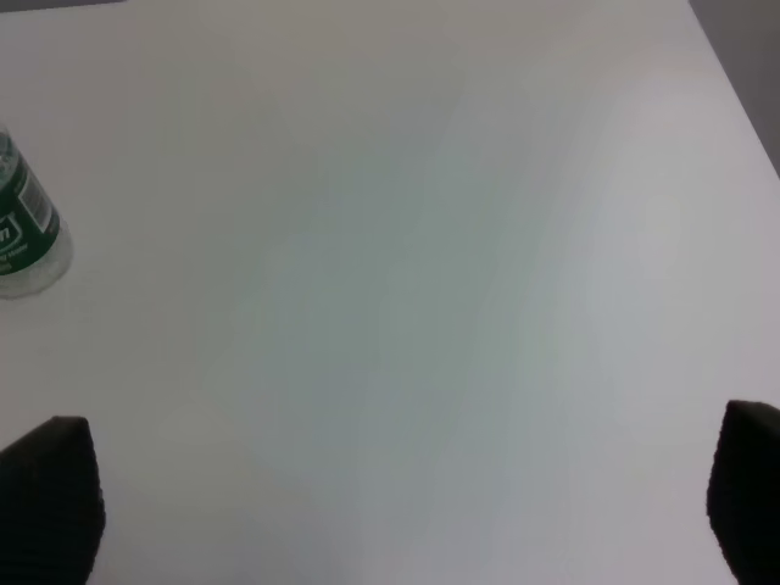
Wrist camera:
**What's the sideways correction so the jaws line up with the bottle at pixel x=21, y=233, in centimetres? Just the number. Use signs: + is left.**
19.5

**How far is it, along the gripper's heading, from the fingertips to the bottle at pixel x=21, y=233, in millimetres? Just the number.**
273

